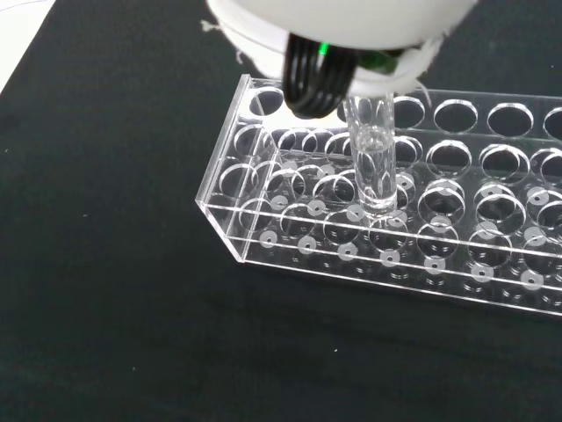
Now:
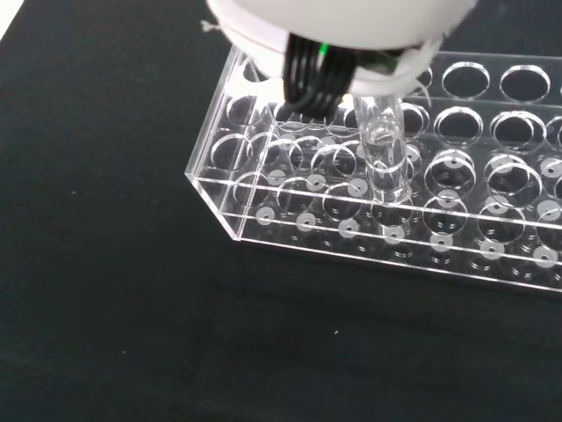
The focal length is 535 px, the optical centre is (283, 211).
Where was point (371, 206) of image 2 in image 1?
[368, 231]
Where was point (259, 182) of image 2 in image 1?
[263, 207]
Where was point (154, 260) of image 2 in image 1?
[161, 281]
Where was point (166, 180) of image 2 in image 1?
[173, 205]
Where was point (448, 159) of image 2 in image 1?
[439, 189]
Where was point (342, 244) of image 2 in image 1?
[341, 267]
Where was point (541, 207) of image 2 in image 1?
[527, 233]
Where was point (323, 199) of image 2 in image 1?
[323, 225]
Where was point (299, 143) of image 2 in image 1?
[300, 172]
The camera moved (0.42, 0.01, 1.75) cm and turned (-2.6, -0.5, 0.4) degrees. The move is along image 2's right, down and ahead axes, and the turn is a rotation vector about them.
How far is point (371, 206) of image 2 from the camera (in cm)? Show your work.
In image 1: (368, 231)
Lens distortion: small
Corrected for the turn = (368, 231) rotated by (2.6, 0.5, -0.4) degrees = (373, 206)
Parallax in x = 373 − 371 = 2 px, too small to triangulate
Depth ≈ 28.9 cm
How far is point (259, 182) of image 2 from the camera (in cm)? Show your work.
In image 1: (263, 207)
Lens distortion: small
Corrected for the turn = (263, 207) rotated by (2.6, 0.5, -0.4) degrees = (268, 183)
Parallax in x = 268 − 259 = 9 px, too small to triangulate
Depth ≈ 30.7 cm
